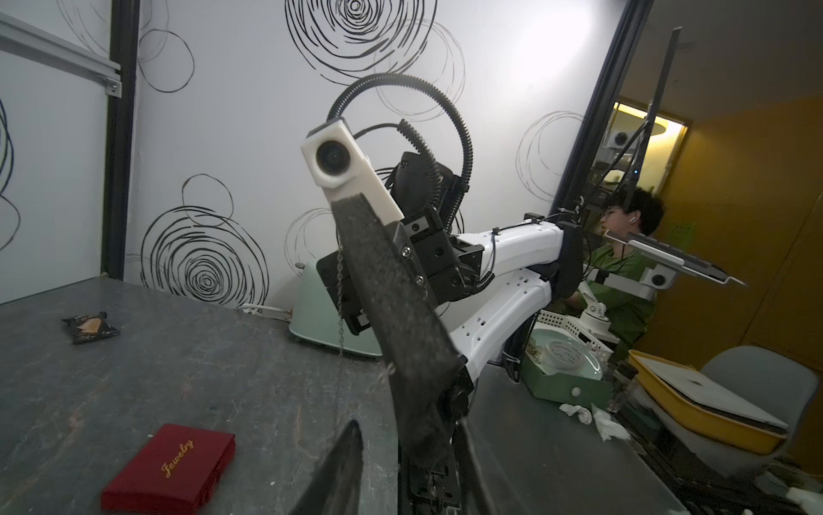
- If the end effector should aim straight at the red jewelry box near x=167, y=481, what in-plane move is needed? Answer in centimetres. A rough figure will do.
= left: 25; down: 24
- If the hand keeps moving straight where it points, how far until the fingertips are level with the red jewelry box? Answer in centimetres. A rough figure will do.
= 11
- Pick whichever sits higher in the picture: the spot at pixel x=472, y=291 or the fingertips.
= the spot at pixel x=472, y=291
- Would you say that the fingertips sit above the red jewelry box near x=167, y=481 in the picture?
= yes
